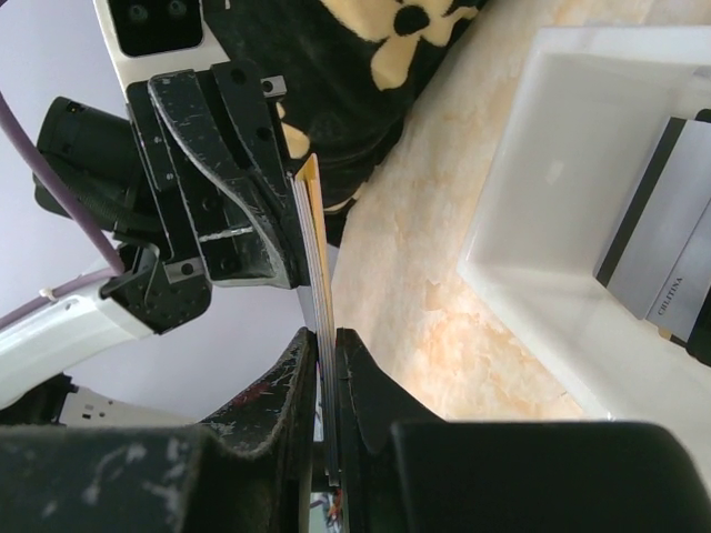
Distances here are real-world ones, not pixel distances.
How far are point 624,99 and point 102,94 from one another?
64.0 cm

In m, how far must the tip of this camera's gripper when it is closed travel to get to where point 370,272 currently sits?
0.47

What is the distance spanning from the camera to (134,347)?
2.687ft

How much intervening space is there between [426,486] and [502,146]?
0.21 meters

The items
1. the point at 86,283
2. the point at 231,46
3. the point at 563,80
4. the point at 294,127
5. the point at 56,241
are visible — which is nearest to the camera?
the point at 563,80

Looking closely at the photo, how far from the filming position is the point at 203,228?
22.7cm

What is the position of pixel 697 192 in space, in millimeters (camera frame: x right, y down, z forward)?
(141, -31, 201)

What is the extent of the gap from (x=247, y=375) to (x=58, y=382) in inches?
18.25

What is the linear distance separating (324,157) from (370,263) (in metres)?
0.16

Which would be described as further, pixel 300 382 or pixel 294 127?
pixel 294 127

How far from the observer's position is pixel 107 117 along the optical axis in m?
0.28

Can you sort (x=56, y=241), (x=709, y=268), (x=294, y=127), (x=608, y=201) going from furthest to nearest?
(x=56, y=241)
(x=294, y=127)
(x=608, y=201)
(x=709, y=268)

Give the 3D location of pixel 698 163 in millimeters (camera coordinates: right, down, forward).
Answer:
(143, -43, 203)

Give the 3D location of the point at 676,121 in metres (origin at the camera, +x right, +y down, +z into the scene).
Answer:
(0.148, -0.067, 0.223)

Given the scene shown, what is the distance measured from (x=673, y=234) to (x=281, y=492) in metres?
0.21

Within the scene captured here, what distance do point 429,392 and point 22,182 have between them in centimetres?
62.4

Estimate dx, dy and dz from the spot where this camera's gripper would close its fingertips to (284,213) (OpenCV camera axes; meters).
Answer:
(-0.019, -0.042, 0.034)

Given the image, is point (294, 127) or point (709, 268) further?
point (294, 127)

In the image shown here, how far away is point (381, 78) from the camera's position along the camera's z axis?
0.43 m

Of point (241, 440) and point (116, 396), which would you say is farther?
point (116, 396)

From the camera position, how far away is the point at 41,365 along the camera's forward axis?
364 millimetres

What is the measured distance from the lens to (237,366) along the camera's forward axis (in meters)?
0.89

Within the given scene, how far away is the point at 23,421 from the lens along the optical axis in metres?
0.41

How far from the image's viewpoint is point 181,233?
0.785 feet

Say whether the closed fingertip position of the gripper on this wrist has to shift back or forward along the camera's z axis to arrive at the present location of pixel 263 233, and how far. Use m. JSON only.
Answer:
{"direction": "forward", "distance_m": 0.030}

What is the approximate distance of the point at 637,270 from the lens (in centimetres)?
22.7

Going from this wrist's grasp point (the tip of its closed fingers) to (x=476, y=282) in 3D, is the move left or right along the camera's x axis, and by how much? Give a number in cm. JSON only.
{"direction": "right", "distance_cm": 6.6}
